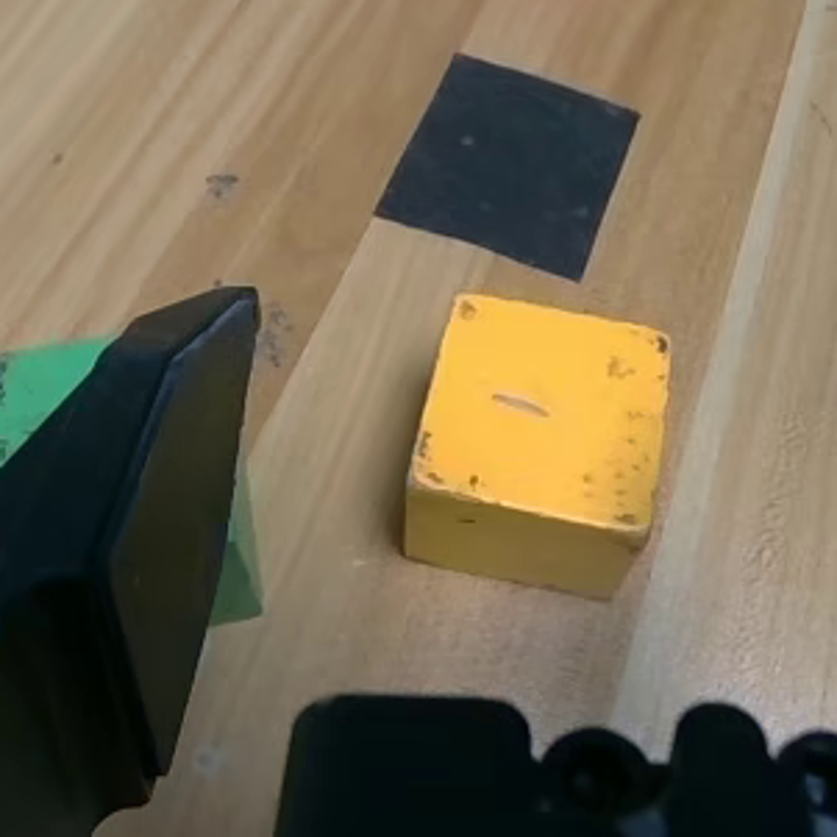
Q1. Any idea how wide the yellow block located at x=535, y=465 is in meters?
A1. 0.038

